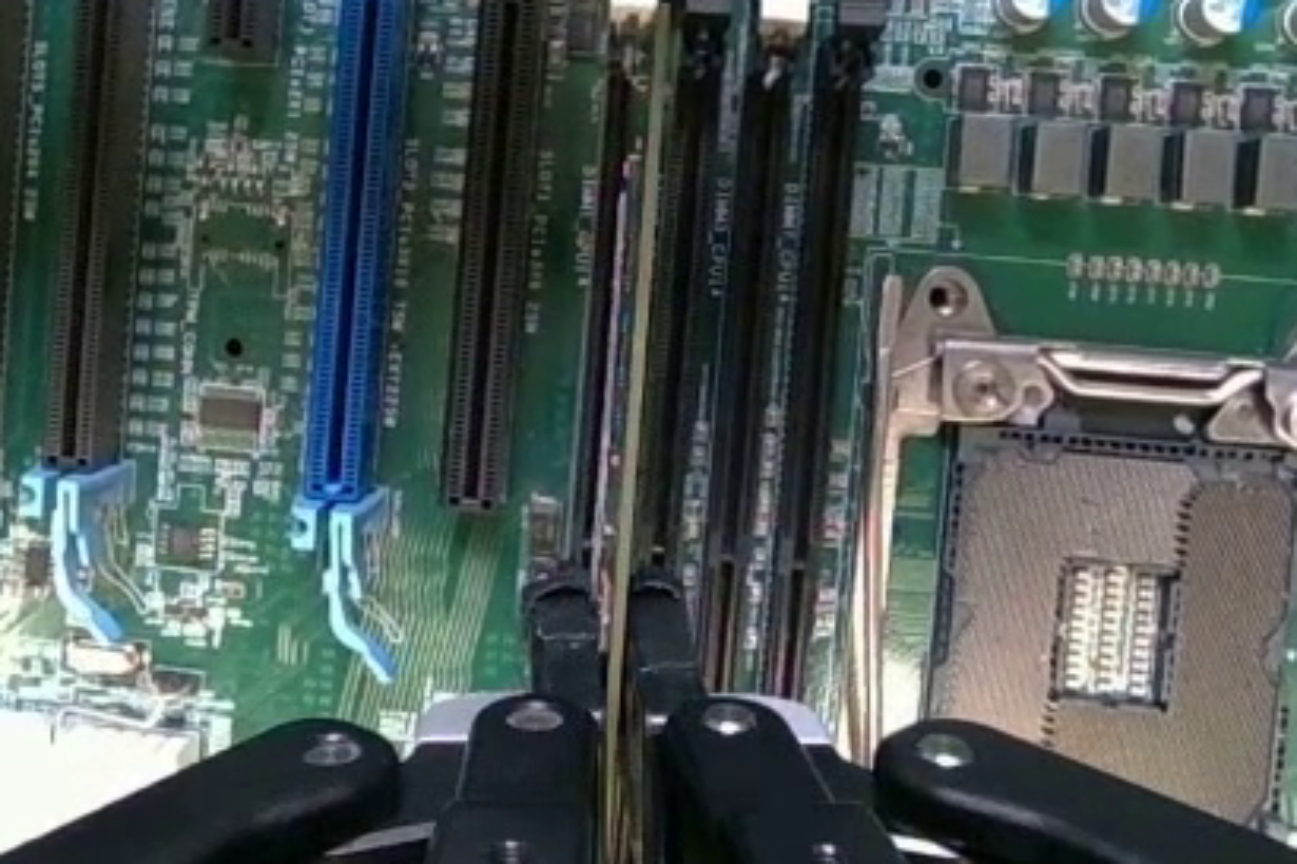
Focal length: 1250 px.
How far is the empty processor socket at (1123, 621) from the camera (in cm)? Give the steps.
True size ≈ 4.9 cm
Edge pixels: (946, 600), (1282, 640)
Apparent size = √((1282 − 946)² + (640 − 600)²) = 338 px
Depth = focal length × true size / apparent size = 1250 × 4.9 / 338 = 18.1 cm
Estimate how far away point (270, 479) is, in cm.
19.6
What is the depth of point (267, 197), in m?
0.195
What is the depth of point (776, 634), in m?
0.186
